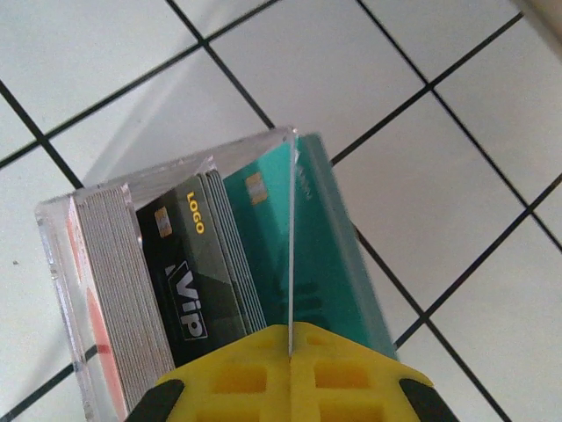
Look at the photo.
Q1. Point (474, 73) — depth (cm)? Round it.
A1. Maybe 23 cm.

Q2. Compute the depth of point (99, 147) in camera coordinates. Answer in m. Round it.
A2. Maybe 0.18 m.

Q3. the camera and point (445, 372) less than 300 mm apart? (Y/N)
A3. Y

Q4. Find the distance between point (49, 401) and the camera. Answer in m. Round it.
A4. Somewhere near 0.16 m.

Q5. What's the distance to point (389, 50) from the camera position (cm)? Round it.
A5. Close to 22 cm.

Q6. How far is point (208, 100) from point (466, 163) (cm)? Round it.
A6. Approximately 16 cm.

